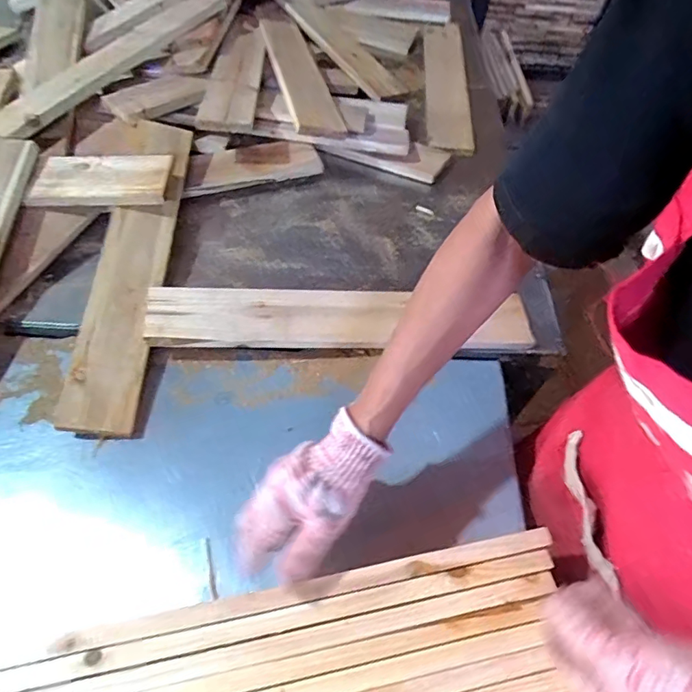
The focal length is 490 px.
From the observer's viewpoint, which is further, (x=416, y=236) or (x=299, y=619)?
(x=416, y=236)

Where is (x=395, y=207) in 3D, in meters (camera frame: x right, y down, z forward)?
(0.080, -0.224, 0.794)

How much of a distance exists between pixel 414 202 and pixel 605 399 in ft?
1.48

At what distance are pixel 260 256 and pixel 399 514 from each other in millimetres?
408

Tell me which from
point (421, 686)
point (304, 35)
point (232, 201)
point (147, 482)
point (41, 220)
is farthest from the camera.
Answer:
point (304, 35)

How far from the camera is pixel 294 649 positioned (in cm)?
39.8

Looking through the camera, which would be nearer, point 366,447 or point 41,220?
point 366,447

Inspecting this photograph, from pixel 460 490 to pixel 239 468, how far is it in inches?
9.90

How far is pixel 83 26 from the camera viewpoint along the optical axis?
2.905 ft

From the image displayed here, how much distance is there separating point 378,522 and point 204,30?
84.9 centimetres

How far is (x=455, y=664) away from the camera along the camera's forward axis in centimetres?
39.7

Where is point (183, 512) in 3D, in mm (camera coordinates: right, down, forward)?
(-173, 178, 526)

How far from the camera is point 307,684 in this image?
386mm

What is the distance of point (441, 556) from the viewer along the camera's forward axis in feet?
1.45

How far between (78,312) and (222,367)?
0.716 ft

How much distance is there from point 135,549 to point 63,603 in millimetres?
77

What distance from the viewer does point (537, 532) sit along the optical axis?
45.5 cm

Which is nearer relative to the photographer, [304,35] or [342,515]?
[342,515]

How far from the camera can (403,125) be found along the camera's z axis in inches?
34.46

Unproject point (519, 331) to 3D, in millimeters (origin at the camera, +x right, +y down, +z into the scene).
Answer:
(226, -19, 642)

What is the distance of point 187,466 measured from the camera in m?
0.56

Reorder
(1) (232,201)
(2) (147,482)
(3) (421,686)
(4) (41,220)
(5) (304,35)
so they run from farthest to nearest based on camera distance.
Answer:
(5) (304,35)
(1) (232,201)
(4) (41,220)
(2) (147,482)
(3) (421,686)

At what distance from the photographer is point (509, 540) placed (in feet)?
1.48
